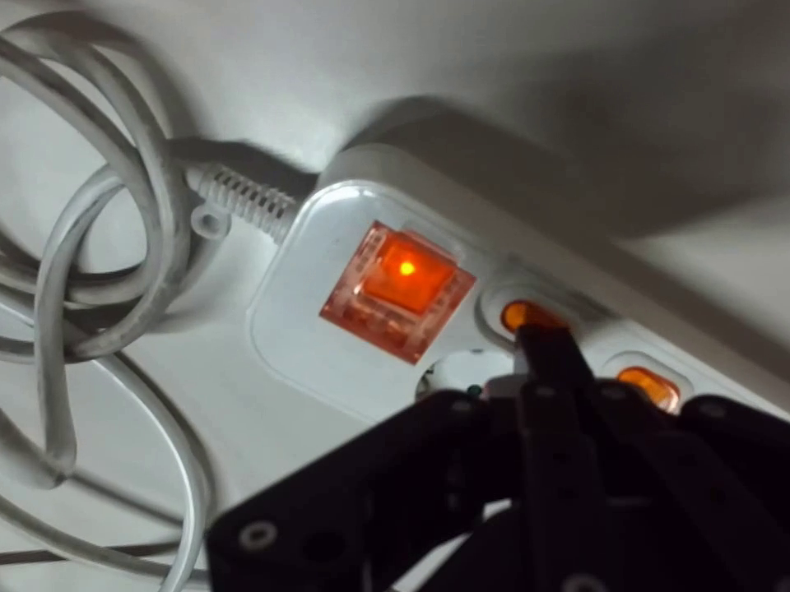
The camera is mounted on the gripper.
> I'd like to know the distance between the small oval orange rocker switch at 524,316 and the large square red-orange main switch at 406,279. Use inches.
Around 1.4 inches, point to point.
